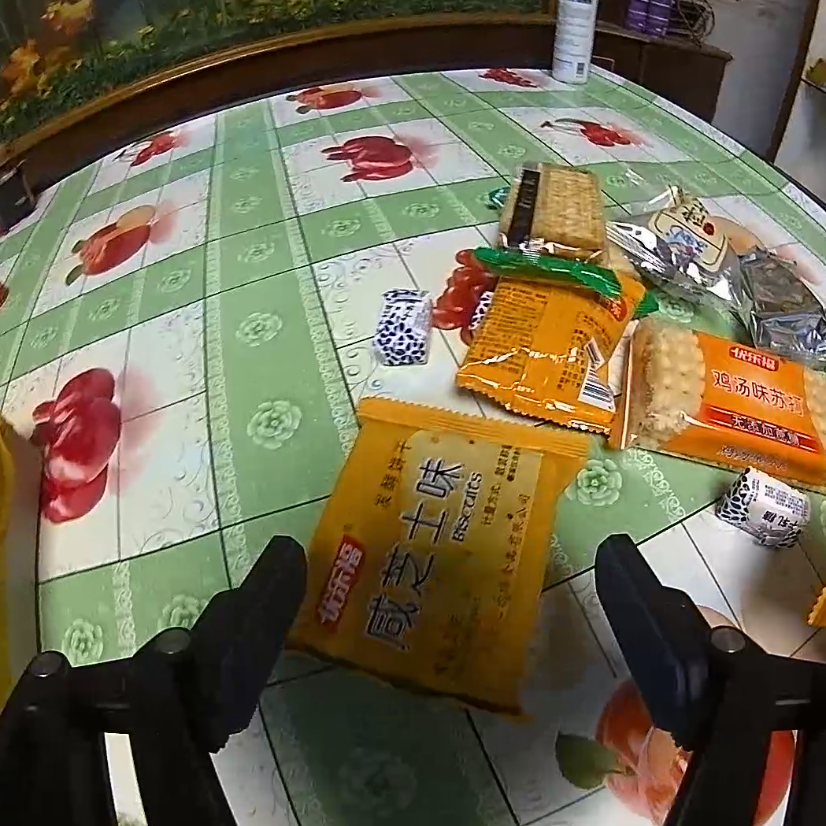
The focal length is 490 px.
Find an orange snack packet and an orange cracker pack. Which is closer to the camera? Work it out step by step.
Orange snack packet: at (427, 556), depth ≈ 13.5 cm
Orange cracker pack: at (716, 399), depth ≈ 16.5 cm
Comparison: 13.5 < 16.5
Closer to the camera: orange snack packet
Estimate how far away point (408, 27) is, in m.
0.912
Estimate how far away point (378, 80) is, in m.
0.456
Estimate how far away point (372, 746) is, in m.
0.117
